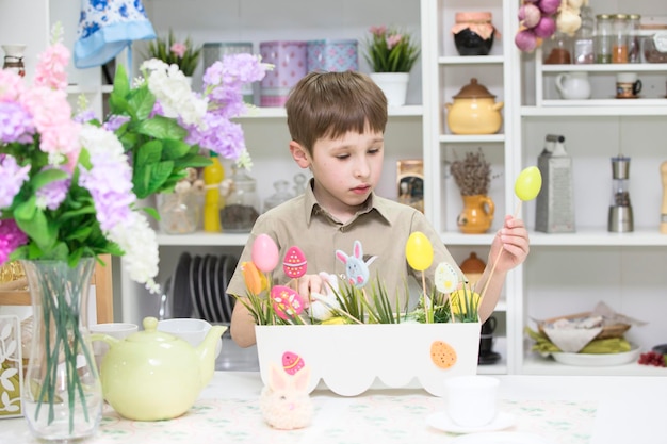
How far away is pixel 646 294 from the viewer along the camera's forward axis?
3217 mm

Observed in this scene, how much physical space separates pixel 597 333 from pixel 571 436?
1.76m

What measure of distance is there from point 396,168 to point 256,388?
1.77 meters

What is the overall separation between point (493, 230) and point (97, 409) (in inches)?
79.1

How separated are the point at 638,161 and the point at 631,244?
364mm

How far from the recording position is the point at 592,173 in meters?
3.20

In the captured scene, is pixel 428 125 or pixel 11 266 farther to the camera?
pixel 428 125

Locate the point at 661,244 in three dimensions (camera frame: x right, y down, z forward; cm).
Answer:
(92, 6, 294)

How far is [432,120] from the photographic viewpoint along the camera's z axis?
2.95m

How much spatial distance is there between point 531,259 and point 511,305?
0.35 m

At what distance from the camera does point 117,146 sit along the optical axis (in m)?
1.17

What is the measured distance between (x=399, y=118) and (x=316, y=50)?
35 centimetres

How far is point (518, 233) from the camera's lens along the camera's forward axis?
162 cm

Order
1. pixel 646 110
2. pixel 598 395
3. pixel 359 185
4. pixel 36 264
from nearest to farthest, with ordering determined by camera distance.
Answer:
1. pixel 36 264
2. pixel 598 395
3. pixel 359 185
4. pixel 646 110

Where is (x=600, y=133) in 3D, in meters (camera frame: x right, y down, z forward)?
(0.82, -0.27, 3.19)

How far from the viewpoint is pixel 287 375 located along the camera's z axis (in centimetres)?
134

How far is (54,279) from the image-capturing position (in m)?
1.23

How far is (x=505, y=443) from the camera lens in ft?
4.03

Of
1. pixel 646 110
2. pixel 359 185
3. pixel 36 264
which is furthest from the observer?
pixel 646 110

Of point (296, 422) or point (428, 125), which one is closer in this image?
point (296, 422)

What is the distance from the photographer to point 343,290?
1.51 metres

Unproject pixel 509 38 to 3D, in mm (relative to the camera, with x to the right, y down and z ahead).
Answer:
(491, -510, 2898)
